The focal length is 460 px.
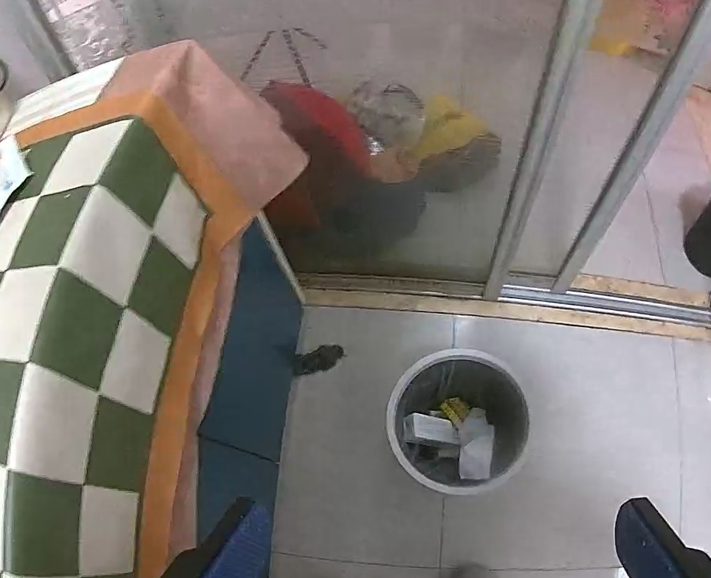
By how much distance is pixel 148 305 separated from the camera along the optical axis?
382 millimetres

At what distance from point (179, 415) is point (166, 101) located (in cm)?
30.5

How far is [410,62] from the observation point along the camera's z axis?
543 mm

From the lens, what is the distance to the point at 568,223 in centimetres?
82.1

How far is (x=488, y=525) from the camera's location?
826mm

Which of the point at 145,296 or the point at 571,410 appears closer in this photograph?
the point at 145,296

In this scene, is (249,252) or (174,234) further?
(249,252)

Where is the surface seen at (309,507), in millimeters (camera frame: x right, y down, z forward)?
(-111, 458, 888)

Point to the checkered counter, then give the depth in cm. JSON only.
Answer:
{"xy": [68, 345], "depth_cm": 29.3}

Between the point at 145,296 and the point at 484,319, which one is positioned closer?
the point at 145,296

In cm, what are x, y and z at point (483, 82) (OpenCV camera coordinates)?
(15.5, -28.3, 54.7)

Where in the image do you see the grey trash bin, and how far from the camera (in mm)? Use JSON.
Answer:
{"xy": [457, 418], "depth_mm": 804}

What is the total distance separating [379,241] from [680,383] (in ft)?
2.661

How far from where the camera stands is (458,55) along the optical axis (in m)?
0.519

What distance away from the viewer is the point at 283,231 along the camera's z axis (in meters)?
0.975

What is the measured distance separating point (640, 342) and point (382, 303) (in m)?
0.654

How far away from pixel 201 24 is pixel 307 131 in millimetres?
250

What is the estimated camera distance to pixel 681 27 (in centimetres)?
39.3

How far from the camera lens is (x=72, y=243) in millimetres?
302
